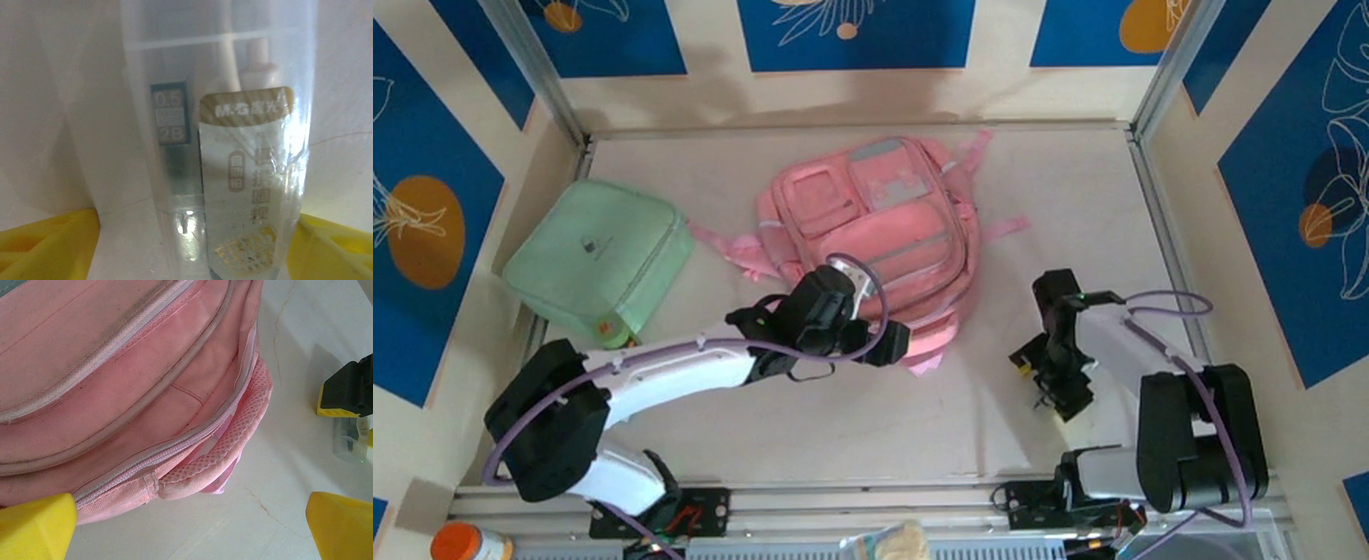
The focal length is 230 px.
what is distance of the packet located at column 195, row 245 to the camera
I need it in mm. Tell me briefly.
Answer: Estimated at 74 mm.
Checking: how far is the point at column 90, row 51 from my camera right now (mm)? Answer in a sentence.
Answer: I'd say 64 mm.
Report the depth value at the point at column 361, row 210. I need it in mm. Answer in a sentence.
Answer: That's 93 mm.
